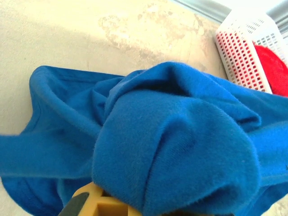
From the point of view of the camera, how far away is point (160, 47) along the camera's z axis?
1.318 ft

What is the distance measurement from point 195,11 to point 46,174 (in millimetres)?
590

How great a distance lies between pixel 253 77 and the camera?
0.44 m

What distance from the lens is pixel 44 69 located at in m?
0.24

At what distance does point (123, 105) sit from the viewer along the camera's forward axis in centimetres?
7.6

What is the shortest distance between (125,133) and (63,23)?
0.30 m

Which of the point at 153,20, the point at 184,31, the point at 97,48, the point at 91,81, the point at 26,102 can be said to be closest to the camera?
the point at 26,102

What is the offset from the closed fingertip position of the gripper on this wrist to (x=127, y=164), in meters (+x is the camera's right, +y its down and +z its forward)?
(-0.006, -0.014, -0.031)

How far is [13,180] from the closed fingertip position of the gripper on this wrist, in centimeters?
17.7

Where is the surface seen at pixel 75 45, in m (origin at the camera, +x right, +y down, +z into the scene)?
(-0.111, -0.101, 0.289)

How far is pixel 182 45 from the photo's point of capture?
1.481ft

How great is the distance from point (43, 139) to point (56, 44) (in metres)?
0.15

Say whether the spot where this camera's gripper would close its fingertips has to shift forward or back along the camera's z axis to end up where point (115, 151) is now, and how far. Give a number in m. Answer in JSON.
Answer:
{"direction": "back", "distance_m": 0.027}

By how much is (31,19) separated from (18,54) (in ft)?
0.22

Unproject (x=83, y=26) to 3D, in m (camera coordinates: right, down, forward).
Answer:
(-0.104, -0.143, 0.310)

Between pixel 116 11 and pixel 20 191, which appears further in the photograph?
pixel 116 11

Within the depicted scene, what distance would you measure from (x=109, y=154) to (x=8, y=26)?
281mm

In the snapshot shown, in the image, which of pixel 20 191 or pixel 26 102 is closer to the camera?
pixel 20 191

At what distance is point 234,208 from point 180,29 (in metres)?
0.49

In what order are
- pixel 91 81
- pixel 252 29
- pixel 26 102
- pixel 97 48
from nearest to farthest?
pixel 26 102
pixel 91 81
pixel 97 48
pixel 252 29

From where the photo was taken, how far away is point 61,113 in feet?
0.66

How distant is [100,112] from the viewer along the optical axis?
25.0 centimetres

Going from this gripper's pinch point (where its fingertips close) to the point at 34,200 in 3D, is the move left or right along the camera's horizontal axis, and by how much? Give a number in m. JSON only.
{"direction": "left", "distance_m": 0.120}

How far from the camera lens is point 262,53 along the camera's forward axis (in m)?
0.49

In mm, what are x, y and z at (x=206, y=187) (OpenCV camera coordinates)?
(19, 24, 51)

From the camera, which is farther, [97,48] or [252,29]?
[252,29]

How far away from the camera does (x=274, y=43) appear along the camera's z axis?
58.7cm
